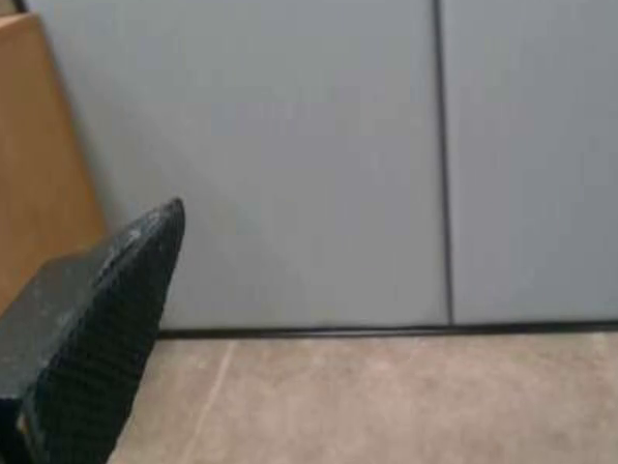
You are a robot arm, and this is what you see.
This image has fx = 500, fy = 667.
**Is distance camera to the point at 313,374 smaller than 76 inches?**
Yes

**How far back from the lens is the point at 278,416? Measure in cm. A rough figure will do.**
75

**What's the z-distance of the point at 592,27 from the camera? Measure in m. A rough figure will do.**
0.52

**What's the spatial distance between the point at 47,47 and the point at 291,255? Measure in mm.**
408

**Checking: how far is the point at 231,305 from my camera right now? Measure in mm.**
869

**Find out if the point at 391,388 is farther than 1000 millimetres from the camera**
No

